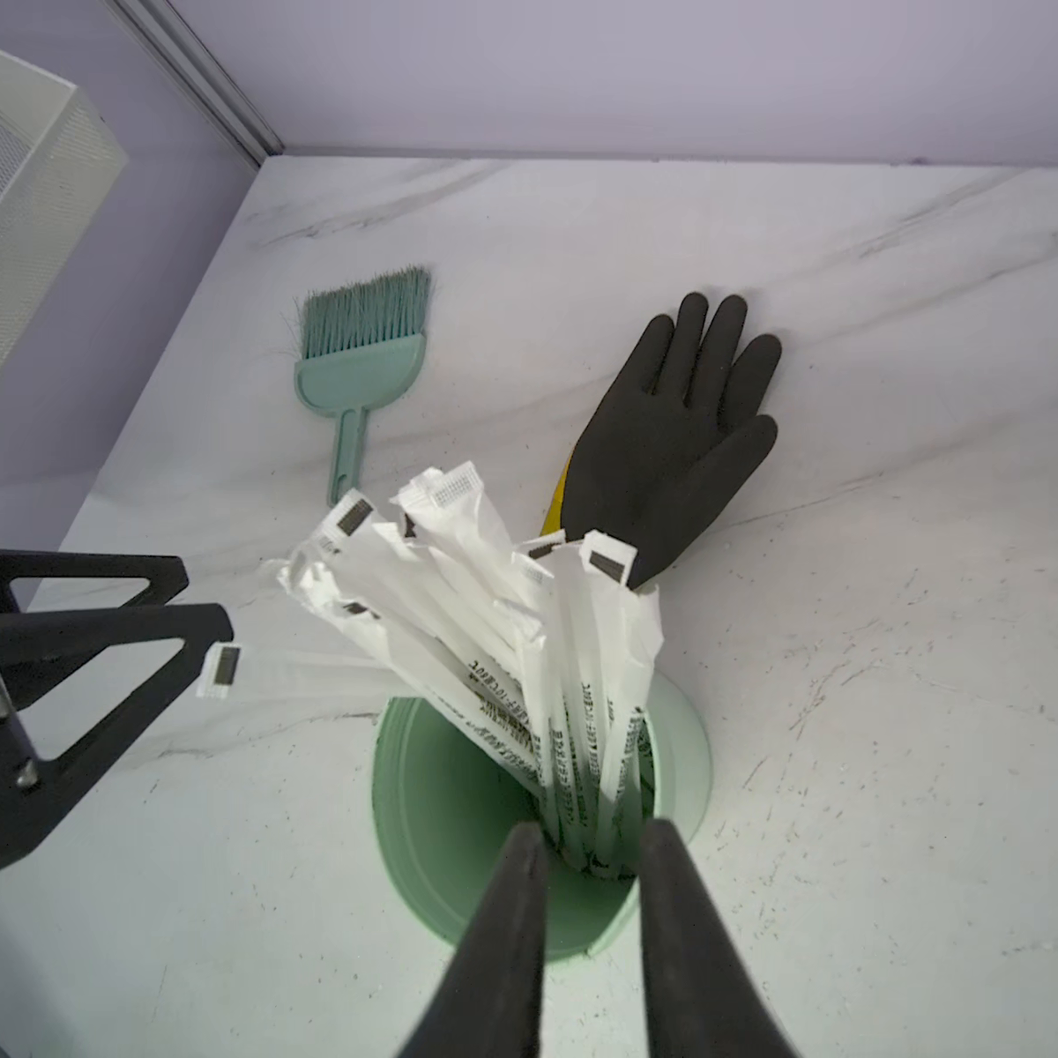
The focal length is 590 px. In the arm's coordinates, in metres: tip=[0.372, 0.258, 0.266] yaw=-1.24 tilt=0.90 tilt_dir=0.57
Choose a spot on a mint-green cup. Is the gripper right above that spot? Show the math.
Mint-green cup: at (447, 802)
Going straight down, the gripper lands at: (723, 810)
Error right in the picture ~ -0.095 m
Error up in the picture ~ 0.004 m
Picture right, in the arm's axes = (cos(yaw), sin(yaw)) = (cos(-1.24), sin(-1.24)) = (0.325, -0.946)
Picture up, in the arm's axes = (-sin(yaw), cos(yaw)) = (0.946, 0.325)
Move = error right * picture right + error up * picture up = -0.095 * (0.325, -0.946) + 0.004 * (0.946, 0.325) = (-0.027, 0.091) m
Goal = tip + move = (0.372, 0.258) + (-0.027, 0.091) = (0.345, 0.349) m
Distance to move = sqrt((-0.027)**2 + 0.091**2) = 0.095 m
Lined up (within 0.02 m)? 0.095 >= 0.02, so no
